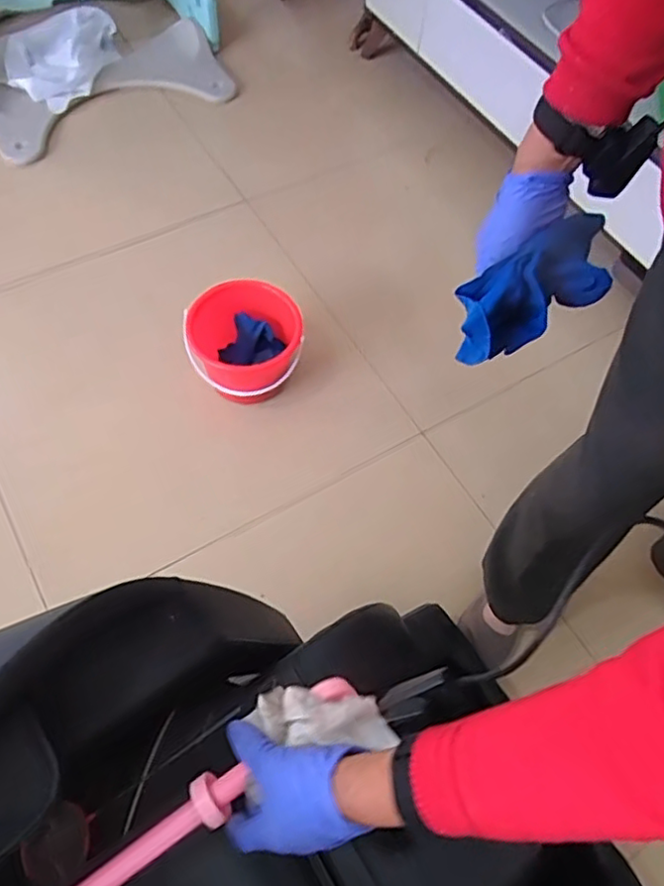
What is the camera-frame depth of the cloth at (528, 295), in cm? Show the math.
Opposite edges: (456, 360), (605, 268)
Real size parallel to the image plane: about 17.6 cm
Apparent size = sqrt((605 - 456)^2 + (360 - 268)^2) = 175 px
Focal length: about 630 px
Distance = focal length * real size / apparent size = 630 * 17.6 / 175 = 63.4 cm
